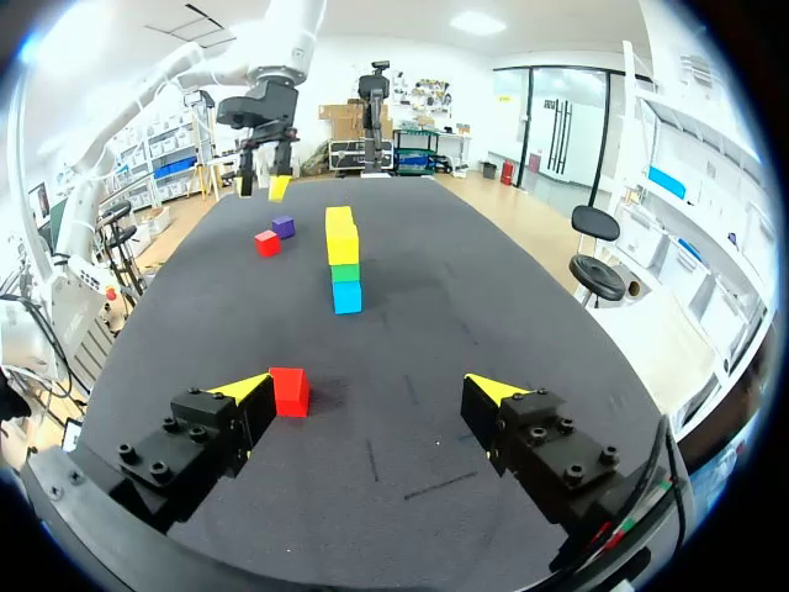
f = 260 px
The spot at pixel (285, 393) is 30 mm above the tabletop.
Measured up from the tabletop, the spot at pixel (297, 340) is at 0 mm.
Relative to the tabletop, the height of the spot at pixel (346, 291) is 28 mm.
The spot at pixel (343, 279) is 42 mm above the tabletop.
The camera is 201 mm above the tabletop.
